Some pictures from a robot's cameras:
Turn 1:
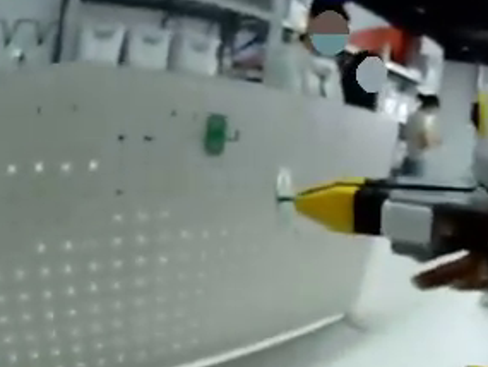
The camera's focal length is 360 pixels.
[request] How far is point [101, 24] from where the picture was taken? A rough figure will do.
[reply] 191 cm or so.
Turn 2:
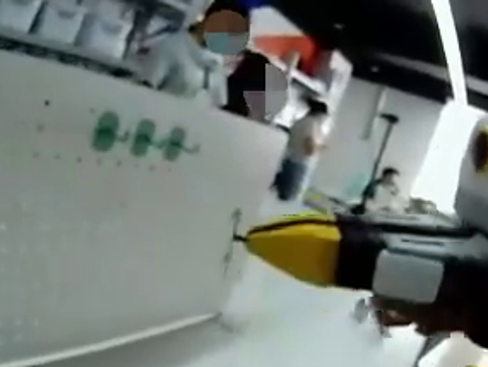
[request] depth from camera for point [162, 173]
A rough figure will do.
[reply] Maybe 45 cm.
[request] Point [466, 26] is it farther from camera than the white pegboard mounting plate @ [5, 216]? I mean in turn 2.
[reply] Yep.
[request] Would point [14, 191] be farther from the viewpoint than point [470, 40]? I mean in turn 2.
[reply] Nope.
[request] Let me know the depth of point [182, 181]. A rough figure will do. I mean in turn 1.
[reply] It's roughly 38 cm from the lens.
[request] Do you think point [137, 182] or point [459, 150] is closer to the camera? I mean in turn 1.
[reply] That's point [137, 182].
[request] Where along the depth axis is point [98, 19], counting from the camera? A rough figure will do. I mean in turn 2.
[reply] Roughly 204 cm.
